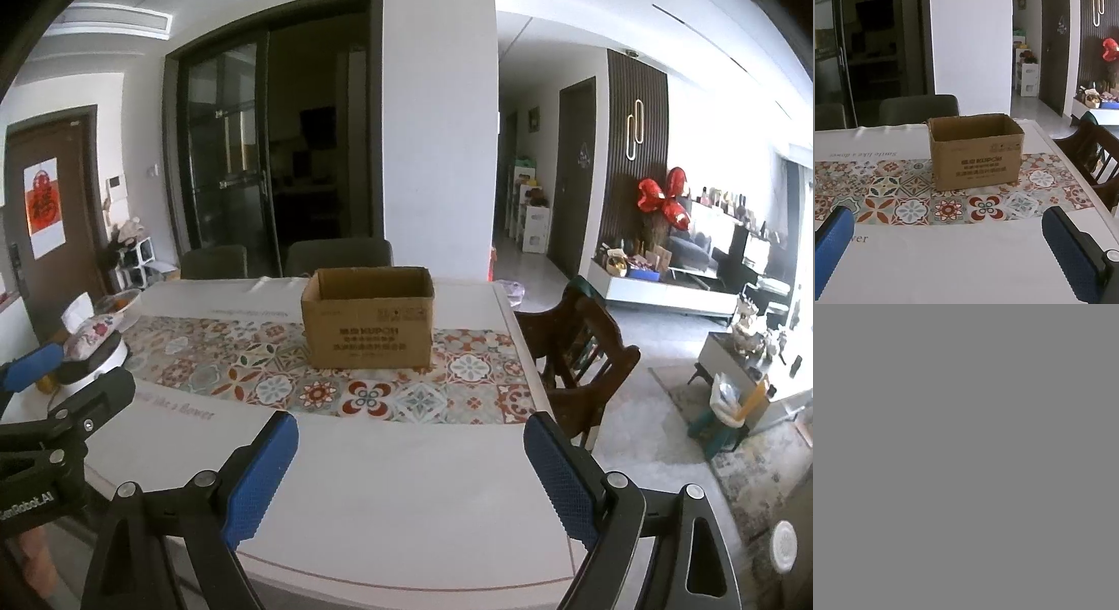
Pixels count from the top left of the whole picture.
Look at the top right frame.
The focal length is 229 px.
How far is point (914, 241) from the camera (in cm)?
44.6
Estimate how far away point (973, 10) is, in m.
1.414
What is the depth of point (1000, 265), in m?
0.383
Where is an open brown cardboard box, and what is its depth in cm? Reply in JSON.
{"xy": [976, 151], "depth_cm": 54.0}
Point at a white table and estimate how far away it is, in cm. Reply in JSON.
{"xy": [935, 265], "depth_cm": 39.1}
